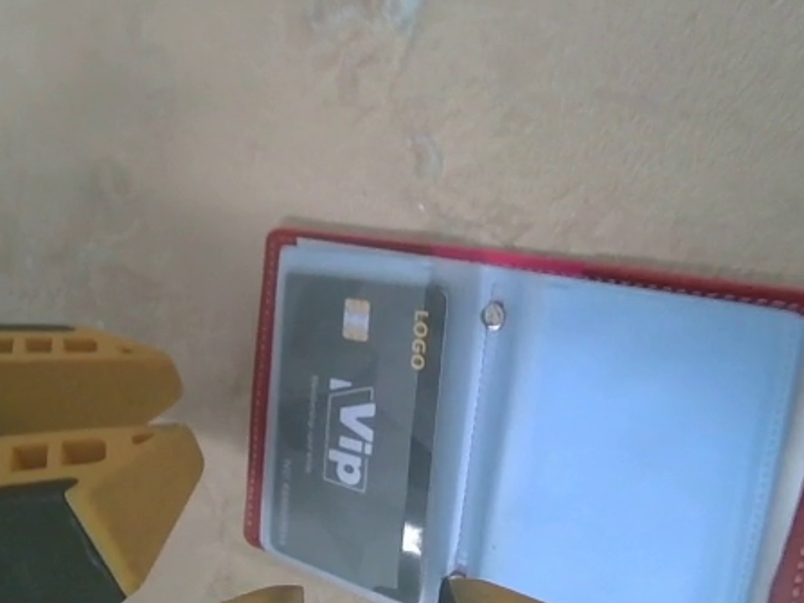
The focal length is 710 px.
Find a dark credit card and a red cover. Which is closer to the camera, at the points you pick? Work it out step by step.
Dark credit card: pixel (362, 341), depth ≈ 19.8 cm
Red cover: pixel (794, 602), depth ≈ 14.2 cm
Comparison: 14.2 < 19.8
Answer: red cover
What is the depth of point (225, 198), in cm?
24.1
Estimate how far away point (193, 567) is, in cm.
26.9
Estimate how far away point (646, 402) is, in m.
0.155
